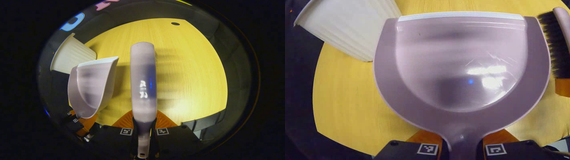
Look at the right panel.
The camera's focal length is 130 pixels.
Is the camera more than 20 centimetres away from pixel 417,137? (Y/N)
N
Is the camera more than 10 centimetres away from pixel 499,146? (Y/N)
N
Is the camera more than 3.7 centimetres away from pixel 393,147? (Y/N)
Y
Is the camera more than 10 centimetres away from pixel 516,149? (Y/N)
N
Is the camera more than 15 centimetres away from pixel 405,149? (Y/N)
N
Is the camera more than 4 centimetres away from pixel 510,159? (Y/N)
Y
